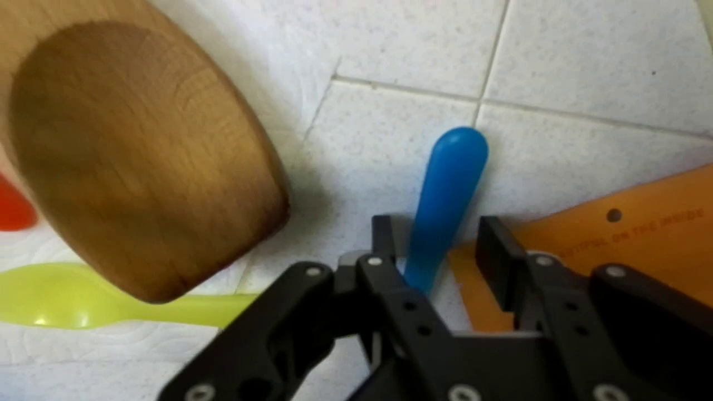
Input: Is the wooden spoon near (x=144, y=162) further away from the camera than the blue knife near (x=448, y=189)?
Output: nope
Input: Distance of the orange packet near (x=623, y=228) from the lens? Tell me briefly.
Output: The camera is separated from the orange packet near (x=623, y=228) by 16.5 centimetres.
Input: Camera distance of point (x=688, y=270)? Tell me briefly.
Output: Point (x=688, y=270) lies at roughly 17.0 centimetres from the camera.
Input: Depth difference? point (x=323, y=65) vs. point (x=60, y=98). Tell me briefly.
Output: Point (x=323, y=65) is more remote from the camera than point (x=60, y=98) by 3.0 centimetres.
